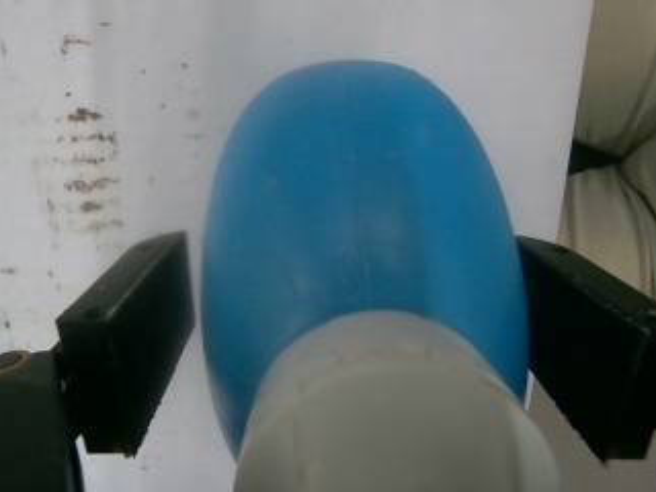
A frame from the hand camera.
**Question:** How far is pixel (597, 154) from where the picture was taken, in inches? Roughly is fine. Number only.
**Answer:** 16

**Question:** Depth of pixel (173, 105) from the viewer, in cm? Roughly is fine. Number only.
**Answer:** 21

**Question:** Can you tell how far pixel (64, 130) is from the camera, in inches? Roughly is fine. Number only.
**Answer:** 8

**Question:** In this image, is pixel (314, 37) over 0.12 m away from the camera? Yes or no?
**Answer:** Yes.

